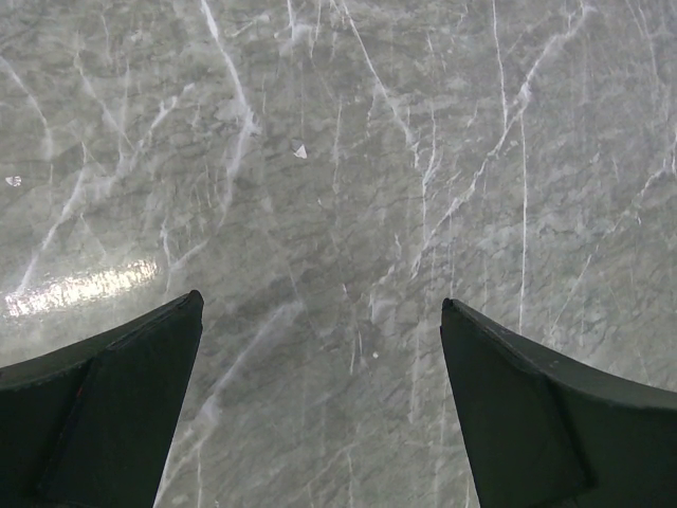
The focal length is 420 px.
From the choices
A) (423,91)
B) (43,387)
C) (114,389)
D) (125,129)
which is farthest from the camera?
(423,91)

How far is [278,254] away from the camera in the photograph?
0.290 metres

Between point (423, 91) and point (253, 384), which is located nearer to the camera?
point (253, 384)

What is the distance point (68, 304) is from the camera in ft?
0.795

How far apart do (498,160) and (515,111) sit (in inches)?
2.12

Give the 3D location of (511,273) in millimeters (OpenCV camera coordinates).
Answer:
(152, 15, 361)

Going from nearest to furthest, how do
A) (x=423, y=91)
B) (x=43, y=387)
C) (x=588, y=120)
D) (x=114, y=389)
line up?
(x=43, y=387)
(x=114, y=389)
(x=423, y=91)
(x=588, y=120)

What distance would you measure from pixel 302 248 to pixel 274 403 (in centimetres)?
10.8

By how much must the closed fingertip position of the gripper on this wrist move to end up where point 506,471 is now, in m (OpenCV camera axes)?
(0.045, 0.032, -0.054)

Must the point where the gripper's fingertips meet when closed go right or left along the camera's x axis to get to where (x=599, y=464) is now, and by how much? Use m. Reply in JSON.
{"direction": "right", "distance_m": 0.045}

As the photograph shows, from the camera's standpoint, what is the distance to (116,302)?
251 millimetres

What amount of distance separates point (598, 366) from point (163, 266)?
0.392 metres

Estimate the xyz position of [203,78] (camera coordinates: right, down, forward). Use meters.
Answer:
(-0.091, -0.122, 0.282)

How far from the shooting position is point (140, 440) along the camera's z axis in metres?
0.104

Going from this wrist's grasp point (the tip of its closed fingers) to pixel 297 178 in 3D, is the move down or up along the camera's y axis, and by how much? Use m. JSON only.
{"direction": "up", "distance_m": 0.074}

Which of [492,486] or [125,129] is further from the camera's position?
[125,129]

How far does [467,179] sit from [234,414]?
259 millimetres

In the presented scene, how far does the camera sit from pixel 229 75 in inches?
11.34

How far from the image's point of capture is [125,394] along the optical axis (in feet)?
0.317

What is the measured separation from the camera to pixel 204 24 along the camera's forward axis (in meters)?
0.285

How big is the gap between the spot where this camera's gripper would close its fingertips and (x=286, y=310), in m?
0.143

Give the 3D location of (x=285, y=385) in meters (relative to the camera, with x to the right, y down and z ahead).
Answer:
(-0.036, 0.088, 0.283)

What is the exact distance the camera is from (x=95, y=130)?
25.5 cm

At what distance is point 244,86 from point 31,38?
0.419ft

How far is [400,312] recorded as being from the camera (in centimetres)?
31.9

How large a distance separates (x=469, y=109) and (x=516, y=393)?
324 mm

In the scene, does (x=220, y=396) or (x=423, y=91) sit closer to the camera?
(x=220, y=396)
